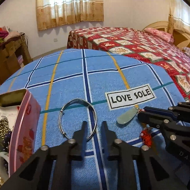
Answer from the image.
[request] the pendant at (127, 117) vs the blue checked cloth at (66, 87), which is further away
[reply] The blue checked cloth is more distant.
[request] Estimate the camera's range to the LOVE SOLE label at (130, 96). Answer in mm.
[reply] About 152 mm from the camera.
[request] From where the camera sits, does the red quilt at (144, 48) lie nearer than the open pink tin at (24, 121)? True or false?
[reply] False.
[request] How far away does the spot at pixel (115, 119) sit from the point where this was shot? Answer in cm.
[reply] 12.8 cm, roughly.
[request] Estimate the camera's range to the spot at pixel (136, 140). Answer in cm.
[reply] Maybe 10.4 cm.
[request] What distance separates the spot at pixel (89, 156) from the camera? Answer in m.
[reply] About 0.094 m from the camera.
